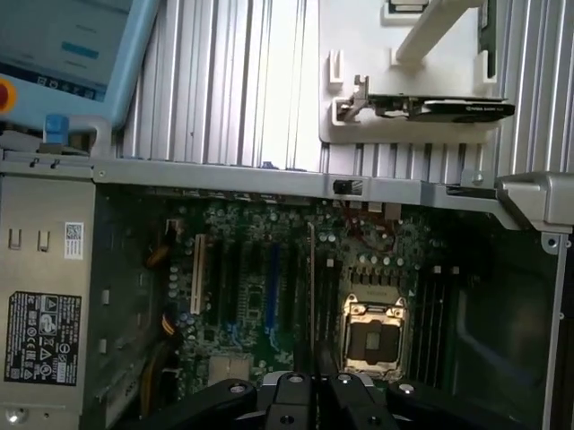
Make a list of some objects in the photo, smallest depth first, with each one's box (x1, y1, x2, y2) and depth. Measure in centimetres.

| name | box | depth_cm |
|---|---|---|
| white plastic holder | [395, 0, 484, 64] | 29.6 |
| black graphics card | [365, 94, 515, 124] | 33.3 |
| blue tablet device | [0, 0, 160, 130] | 37.4 |
| white plastic holder | [474, 51, 497, 97] | 38.1 |
| white plastic holder | [328, 49, 344, 88] | 38.8 |
| white plastic holder | [380, 0, 422, 26] | 39.0 |
| green motherboard | [164, 199, 441, 398] | 39.3 |
| white plastic holder | [319, 0, 501, 144] | 39.8 |

